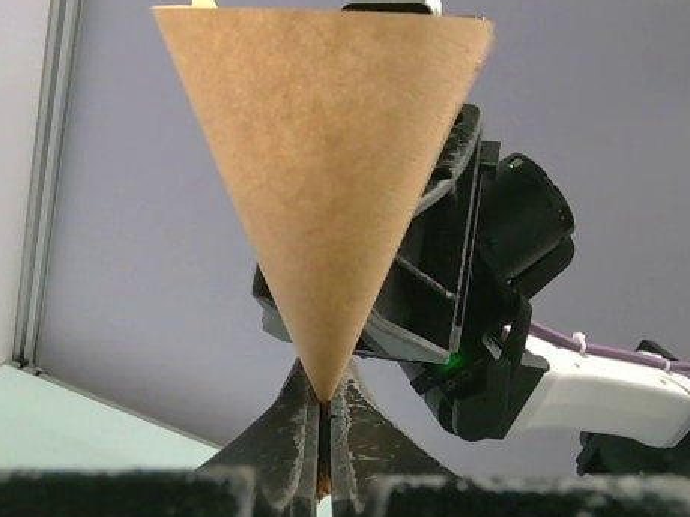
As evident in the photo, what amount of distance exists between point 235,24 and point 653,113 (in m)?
0.760

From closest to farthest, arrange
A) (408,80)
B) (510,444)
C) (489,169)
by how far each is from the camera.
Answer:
(408,80), (489,169), (510,444)

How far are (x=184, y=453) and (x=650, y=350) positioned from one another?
2.130 ft

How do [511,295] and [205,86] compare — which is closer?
[205,86]

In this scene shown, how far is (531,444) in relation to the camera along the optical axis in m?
0.868

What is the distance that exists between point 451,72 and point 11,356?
1039 mm

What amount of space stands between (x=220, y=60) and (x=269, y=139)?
0.50 inches

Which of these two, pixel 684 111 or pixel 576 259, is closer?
pixel 684 111

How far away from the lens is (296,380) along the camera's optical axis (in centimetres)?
12.3

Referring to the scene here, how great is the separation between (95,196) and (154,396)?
336 millimetres

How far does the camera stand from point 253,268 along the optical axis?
0.860 metres

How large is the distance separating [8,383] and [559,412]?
2.674 feet

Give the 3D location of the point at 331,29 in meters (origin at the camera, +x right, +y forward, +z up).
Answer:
(-0.002, 0.078, 0.030)

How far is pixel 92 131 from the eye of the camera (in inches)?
32.86

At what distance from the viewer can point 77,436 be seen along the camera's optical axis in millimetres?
814

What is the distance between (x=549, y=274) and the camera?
0.337 m

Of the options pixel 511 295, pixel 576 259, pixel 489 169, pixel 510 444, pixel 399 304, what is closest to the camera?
pixel 399 304

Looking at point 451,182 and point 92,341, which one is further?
point 92,341

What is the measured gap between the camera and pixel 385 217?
0.318 ft

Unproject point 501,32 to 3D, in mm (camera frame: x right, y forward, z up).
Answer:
(186, 719, 268)

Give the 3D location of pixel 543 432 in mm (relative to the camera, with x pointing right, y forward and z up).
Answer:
(295, 859, -258)

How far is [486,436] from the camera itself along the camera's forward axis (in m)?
0.336

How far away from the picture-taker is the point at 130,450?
822mm
